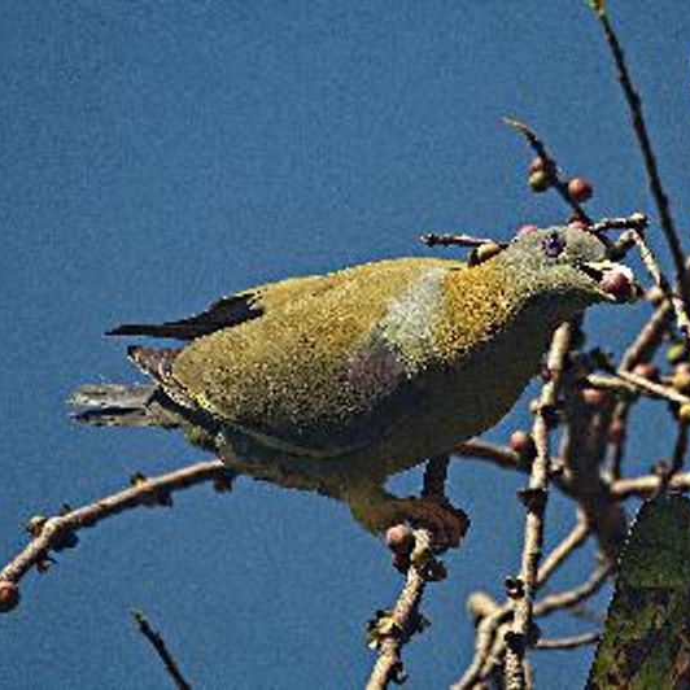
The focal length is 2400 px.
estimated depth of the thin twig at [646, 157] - 1.26 m.
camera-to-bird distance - 1.25 m.
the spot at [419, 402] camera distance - 1.23 m.
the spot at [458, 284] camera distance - 1.25 m.
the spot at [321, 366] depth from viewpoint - 1.26 m.
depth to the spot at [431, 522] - 1.25 m.
